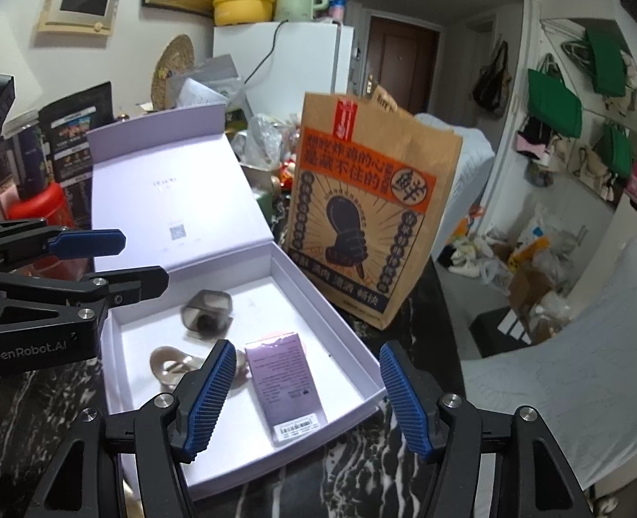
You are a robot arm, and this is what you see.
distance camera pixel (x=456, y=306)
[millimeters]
1410 millimeters

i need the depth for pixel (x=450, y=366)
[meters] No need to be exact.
0.28 meters

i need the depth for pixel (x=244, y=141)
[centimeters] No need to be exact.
45 centimeters

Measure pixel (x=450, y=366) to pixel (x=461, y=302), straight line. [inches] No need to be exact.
52 inches

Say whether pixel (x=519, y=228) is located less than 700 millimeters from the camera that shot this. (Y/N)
N

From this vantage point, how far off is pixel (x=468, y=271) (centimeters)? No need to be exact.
162 centimeters

